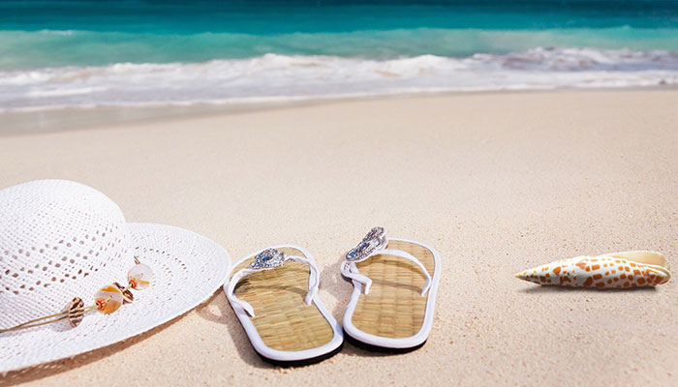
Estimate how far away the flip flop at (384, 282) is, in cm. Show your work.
Opposite edges: (382, 227), (383, 350)
Actual span ≈ 12.4 cm
Span in pixels = sqrt((383 - 382)^2 + (350 - 227)^2) = 123 px
Focal length ≈ 830 px
Distance from the camera = focal length * actual span / span in pixels = 830 * 12.4 / 123 = 83.7 cm
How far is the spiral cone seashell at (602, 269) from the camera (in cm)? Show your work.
Opposite edges: (516, 277), (669, 267)
Actual span ≈ 15.4 cm
Span in pixels = sqrt((669 - 516)^2 + (277 - 267)^2) = 153 px
Distance from the camera = focal length * actual span / span in pixels = 830 * 15.4 / 153 = 83.5 cm
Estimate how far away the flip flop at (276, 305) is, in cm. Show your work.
Opposite edges: (260, 250), (306, 364)
Actual span ≈ 12.0 cm
Span in pixels = sqrt((306 - 260)^2 + (364 - 250)^2) = 123 px
Distance from the camera = focal length * actual span / span in pixels = 830 * 12.0 / 123 = 81.0 cm
